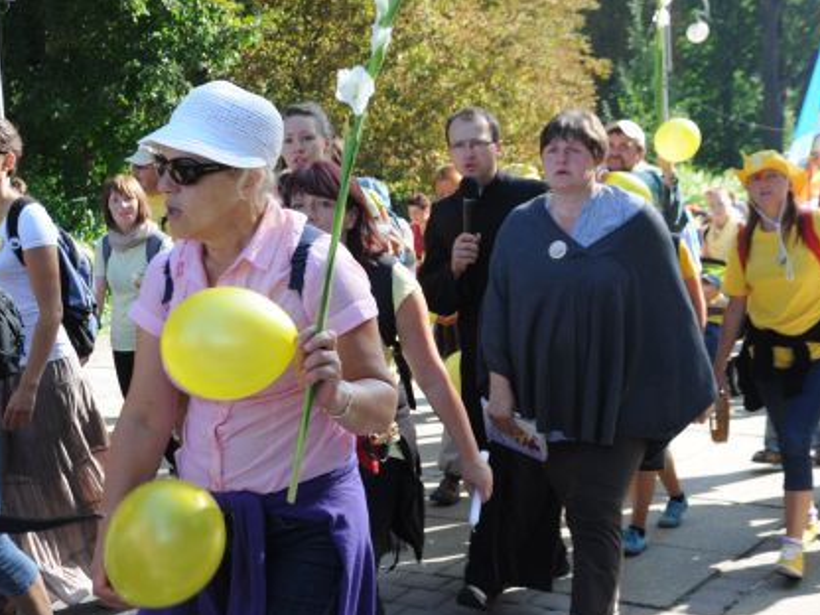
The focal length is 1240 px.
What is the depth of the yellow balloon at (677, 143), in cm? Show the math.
Edge pixels: (653, 140), (702, 140)
True span ≈ 30.9 cm
Apparent span = 702 - 653 = 49 px
Depth = focal length * true span / apparent span = 1240 * 30.9 / 49 = 782.0 cm
